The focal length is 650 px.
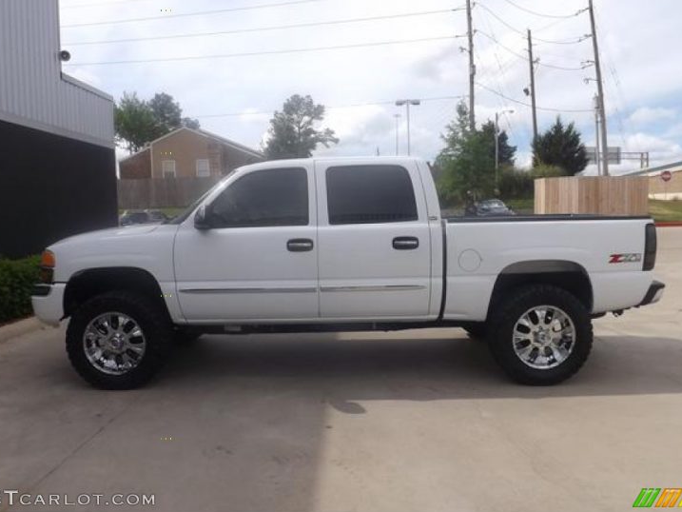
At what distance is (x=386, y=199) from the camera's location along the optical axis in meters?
5.65

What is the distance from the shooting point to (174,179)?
37.6m

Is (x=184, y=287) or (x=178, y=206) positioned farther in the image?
(x=178, y=206)

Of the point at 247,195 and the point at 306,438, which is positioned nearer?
the point at 306,438

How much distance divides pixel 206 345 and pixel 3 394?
7.50 feet

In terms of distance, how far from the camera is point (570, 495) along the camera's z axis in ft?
11.9

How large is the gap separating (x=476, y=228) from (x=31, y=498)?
3791 mm

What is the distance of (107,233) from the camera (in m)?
5.81

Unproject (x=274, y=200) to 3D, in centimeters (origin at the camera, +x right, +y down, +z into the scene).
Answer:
(-58, -49, 568)

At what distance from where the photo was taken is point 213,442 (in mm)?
4504

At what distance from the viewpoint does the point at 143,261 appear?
5587 mm

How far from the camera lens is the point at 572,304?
5.55 m

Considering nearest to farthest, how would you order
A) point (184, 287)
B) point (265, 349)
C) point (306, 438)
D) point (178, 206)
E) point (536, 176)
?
point (306, 438) → point (184, 287) → point (265, 349) → point (178, 206) → point (536, 176)

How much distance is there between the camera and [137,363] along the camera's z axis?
567cm

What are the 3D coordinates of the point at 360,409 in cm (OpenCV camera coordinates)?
(16, 122, 513)

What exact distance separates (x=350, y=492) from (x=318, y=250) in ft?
7.50

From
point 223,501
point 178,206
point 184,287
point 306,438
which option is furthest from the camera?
point 178,206

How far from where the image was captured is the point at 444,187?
1480 inches

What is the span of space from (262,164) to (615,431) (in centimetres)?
353

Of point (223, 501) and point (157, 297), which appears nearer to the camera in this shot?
point (223, 501)

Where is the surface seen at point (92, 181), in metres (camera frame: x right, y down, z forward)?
(-4.94, -1.49, 12.93)

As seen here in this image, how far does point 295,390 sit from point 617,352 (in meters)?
3.58

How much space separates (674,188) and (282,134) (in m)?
43.0
